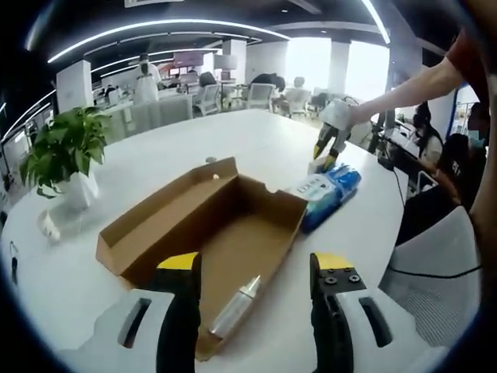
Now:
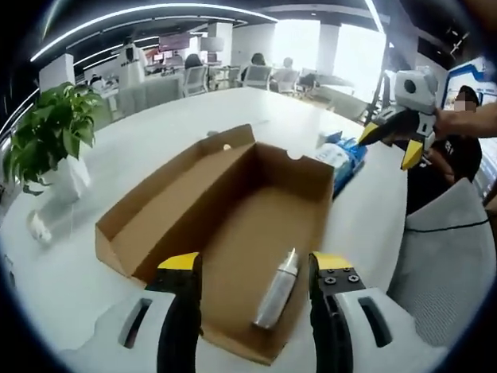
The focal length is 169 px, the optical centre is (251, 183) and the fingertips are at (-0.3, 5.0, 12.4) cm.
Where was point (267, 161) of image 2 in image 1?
[249, 192]
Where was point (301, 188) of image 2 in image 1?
[279, 218]
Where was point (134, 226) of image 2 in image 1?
[132, 237]
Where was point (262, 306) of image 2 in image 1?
[217, 320]
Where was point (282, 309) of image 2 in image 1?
[236, 325]
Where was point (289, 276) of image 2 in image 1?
[247, 298]
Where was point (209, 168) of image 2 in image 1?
[197, 194]
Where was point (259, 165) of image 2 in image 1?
[242, 194]
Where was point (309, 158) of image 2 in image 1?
[284, 192]
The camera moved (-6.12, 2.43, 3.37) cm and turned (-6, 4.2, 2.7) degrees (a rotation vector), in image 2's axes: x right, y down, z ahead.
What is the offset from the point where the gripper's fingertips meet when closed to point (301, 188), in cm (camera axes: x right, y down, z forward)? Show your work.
In image 1: (279, 218)
Lens distortion: small
Corrected for the turn = (279, 218) rotated by (6, -4.2, -2.7) degrees = (267, 199)
Disparity in x = 267 − 301 = -34 px
Pixels from centre = 267 − 251 = 16 px
Depth = (focal length × move right − pixels from centre × move ahead) ÷ disparity = (169 × (-6.12) − 16 × 3.37) ÷ (-34) = (-1034.28 − 53.92) ÷ (-34) = -1088.2 ÷ (-34) = 32.0 cm
Right of the camera ≈ 9.9 cm
Down from the camera ≈ 0.9 cm
From the fingertips = (right, down, depth) − fingertips = (9.9, 0.9, 32.0) − (-0.3, 5.0, 12.4) = (10.2, -4.1, 19.6) cm
Is that point where the fingertips would close? no
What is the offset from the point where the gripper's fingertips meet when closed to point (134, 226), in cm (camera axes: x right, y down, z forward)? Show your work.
In image 1: (132, 237)
Lens distortion: too large to triangulate
Depth ≈ 22.7 cm
Right of the camera ≈ -19.6 cm
Down from the camera ≈ 7.2 cm
From the fingertips = (right, down, depth) − fingertips = (-19.6, 7.2, 22.7) − (-0.3, 5.0, 12.4) = (-19.3, 2.2, 10.3) cm
Is that point where the fingertips would close? no
